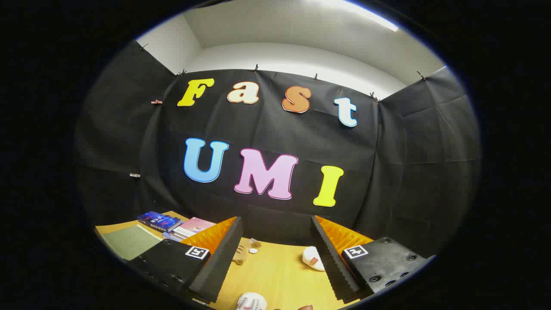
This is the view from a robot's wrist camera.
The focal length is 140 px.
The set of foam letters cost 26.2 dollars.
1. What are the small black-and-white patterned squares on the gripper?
They look like printed tracking markers.
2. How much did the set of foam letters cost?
The set of foam letters cost 26.2 dollars.
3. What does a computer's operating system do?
It manages the computer's hardware and lets other programs run on it.
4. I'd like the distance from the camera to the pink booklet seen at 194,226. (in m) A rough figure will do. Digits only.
0.57
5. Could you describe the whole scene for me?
A round, wide-angle view looks out past two dark gripper jaws carrying square black-and-white markers. Below is a light wooden table with a few small objects and some flat items on the left. Black fabric hangs around the back and sides, decorated with bright letters, under a pale ceiling with a light.
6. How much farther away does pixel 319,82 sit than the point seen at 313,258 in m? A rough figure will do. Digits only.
0.59
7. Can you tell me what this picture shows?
It shows a fisheye view of a gripper's two jaws over a wooden table, with colourful letters hung on a black cloth behind it.
